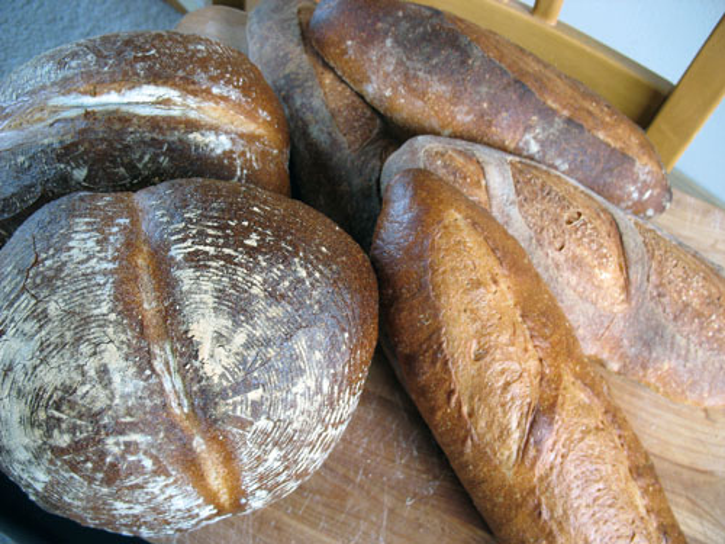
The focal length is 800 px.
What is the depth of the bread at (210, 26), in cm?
61.9
